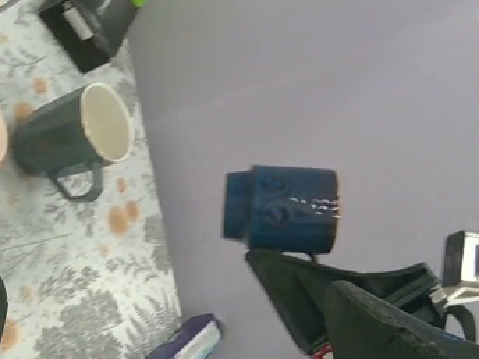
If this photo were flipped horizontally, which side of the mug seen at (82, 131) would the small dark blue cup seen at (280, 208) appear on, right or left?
left
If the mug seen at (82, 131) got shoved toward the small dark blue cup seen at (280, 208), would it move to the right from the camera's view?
yes
